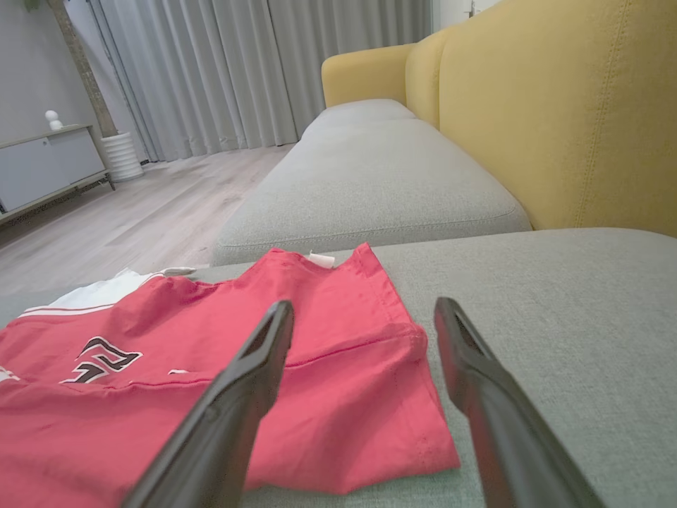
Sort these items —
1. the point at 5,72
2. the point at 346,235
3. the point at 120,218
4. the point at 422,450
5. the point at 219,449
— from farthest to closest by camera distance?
the point at 5,72 → the point at 120,218 → the point at 346,235 → the point at 422,450 → the point at 219,449

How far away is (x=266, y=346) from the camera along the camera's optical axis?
87mm

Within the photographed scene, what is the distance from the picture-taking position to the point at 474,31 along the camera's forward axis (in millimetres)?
912

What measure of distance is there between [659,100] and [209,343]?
1.852 feet

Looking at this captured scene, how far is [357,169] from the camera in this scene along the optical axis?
2.478ft

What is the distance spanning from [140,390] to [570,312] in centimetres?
30.0

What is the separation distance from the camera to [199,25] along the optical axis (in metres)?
3.277

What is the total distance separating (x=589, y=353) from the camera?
20.8 cm

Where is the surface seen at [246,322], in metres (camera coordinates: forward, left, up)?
(0.287, 0.076, -0.056)

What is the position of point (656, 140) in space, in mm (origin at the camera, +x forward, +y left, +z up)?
(417, -403, 145)

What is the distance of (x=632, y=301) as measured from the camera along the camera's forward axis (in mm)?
249

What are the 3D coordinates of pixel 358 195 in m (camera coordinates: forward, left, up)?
(0.627, -0.036, 0.104)

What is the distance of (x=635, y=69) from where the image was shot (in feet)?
1.295

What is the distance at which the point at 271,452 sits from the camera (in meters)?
0.165

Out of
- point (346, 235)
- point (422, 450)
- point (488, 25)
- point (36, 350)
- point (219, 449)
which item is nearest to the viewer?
point (219, 449)

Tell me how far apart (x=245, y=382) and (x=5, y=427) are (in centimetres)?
24.3

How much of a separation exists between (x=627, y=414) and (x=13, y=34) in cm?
369.1

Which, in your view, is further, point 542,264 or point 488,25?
point 488,25

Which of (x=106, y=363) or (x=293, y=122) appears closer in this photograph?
(x=106, y=363)

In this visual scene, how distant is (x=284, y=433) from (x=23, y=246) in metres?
2.425

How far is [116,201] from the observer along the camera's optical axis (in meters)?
2.491

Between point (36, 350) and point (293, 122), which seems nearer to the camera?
point (36, 350)

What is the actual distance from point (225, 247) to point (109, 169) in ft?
9.478
